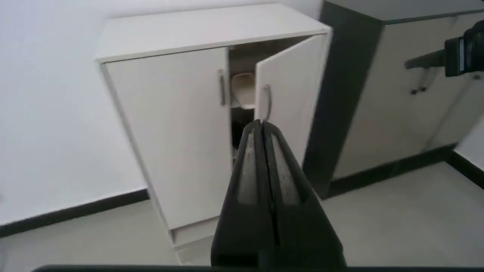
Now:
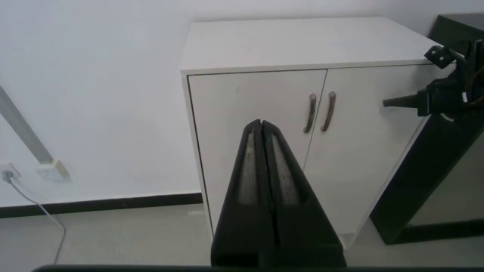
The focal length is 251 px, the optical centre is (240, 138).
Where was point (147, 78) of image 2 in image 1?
[72, 78]
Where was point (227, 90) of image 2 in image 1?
[144, 73]
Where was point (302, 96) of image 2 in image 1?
[213, 73]
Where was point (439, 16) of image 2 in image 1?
[324, 1]
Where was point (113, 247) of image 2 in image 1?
[64, 258]
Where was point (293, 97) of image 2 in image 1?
[205, 75]
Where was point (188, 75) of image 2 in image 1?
[105, 63]
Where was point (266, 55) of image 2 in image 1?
[175, 40]
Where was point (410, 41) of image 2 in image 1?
[296, 21]
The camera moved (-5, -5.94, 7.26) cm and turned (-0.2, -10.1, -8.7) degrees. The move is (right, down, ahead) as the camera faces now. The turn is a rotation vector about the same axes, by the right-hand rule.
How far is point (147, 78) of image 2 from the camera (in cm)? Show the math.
In image 1: (72, 78)
Lens distortion: small
Corrected for the turn = (72, 78) rotated by (0.2, 10.1, 8.7) degrees = (139, 63)
Shift in y = 63 − 78 = -15 px
Pixels from centre = 63 − 138 = -75 px
Depth = (focal length × move down − pixels from centre × move ahead) ÷ shift = (251 × (-5.94) − (-75) × 7.26) ÷ (-15) = (-1490.94 − (-544.5)) ÷ (-15) = -946.44 ÷ (-15) = 63.1 cm
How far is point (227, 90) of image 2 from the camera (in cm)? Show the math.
In image 1: (144, 73)
Lens distortion: small
Corrected for the turn = (144, 73) rotated by (0.2, 10.1, 8.7) degrees = (202, 65)
Shift in x = 202 − 227 = -25 px
Pixels from centre = 202 − 240 = -38 px
Depth = (focal length × move right − pixels from centre × move ahead) ÷ shift = (251 × (-5) − (-38) × 7.26) ÷ (-25) = (-1255 − (-275.88)) ÷ (-25) = -979.12 ÷ (-25) = 39.2 cm
